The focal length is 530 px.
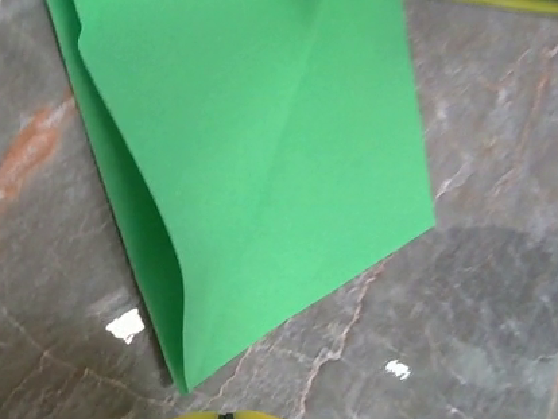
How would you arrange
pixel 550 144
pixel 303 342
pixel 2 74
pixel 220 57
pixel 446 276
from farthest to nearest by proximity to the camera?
pixel 550 144 > pixel 446 276 > pixel 303 342 > pixel 220 57 > pixel 2 74

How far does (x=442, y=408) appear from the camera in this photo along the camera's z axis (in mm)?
168

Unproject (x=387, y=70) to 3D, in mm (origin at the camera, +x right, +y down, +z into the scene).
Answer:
(27, -35, 142)

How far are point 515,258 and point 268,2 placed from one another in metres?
0.133

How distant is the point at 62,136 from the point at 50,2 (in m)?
0.021

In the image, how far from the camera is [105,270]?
91mm

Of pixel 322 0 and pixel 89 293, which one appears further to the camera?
pixel 322 0

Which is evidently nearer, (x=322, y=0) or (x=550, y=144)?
(x=322, y=0)

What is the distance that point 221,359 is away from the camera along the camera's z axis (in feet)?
0.355

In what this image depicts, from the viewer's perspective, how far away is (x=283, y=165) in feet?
0.388

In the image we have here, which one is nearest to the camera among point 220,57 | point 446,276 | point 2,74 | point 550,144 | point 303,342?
point 2,74

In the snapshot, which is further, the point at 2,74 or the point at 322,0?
the point at 322,0

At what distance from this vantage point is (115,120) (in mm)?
90

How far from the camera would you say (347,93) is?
5.18 inches

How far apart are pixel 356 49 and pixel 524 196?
100mm

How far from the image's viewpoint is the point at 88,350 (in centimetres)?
8.9

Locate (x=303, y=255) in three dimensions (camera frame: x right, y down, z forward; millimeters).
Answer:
(6, 11, 124)

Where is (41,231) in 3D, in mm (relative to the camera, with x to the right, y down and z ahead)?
(-39, 3, 83)

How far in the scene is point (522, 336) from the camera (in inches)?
7.95

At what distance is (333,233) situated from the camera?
13.0cm

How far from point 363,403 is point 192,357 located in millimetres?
59

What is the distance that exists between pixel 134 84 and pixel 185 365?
5.4 cm

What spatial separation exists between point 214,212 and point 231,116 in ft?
0.063
